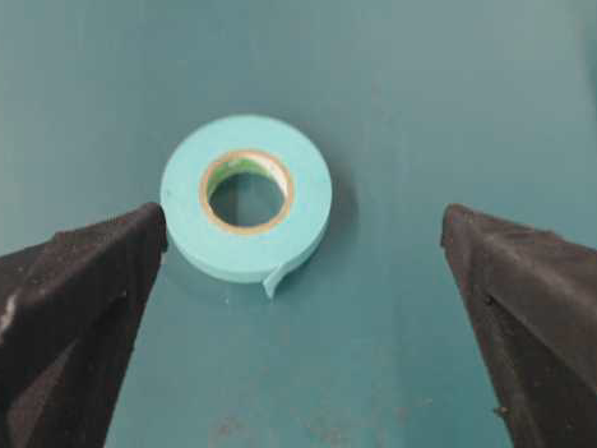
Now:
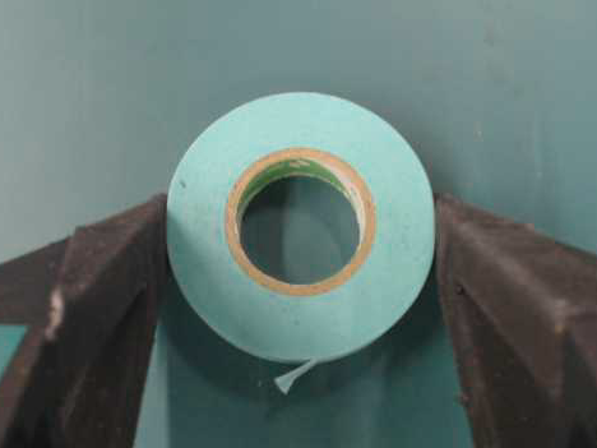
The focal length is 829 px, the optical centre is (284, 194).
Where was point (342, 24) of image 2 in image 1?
[275, 80]
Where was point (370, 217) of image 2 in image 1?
[288, 185]
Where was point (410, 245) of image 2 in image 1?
[312, 201]
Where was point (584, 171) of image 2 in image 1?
[430, 165]
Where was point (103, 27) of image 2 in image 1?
[122, 83]
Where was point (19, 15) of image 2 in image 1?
[68, 77]
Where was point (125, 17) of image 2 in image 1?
[136, 77]
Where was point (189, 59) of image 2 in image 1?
[177, 102]
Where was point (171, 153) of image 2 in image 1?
[165, 158]
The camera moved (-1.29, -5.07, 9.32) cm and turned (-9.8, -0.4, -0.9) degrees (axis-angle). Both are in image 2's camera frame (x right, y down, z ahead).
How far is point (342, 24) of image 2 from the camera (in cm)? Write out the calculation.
In image 1: (275, 80)
Lens distortion: small
Corrected for the turn = (275, 80) rotated by (9.8, 0.4, 0.9) degrees = (284, -70)
Disparity in y = -70 - 24 = -94 px
Pixels from centre = -70 - 194 = -264 px
Depth = (focal length * move down - pixels from centre * move ahead) / disparity = (829 * (-5.07) - (-264) * 9.32) / (-94) = (-4203.03 - (-2460.48)) / (-94) = -1742.55 / (-94) = 18.5 cm
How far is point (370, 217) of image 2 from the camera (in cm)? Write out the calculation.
In image 1: (288, 185)
Lens distortion: small
Corrected for the turn = (288, 185) rotated by (9.8, 0.4, 0.9) degrees = (295, 42)
Disparity in y = 42 - 217 = -175 px
Pixels from centre = 42 - 194 = -152 px
Depth = (focal length * move down - pixels from centre * move ahead) / disparity = (829 * (-5.07) - (-152) * 9.32) / (-175) = (-4203.03 - (-1416.64)) / (-175) = -2786.39 / (-175) = 15.9 cm
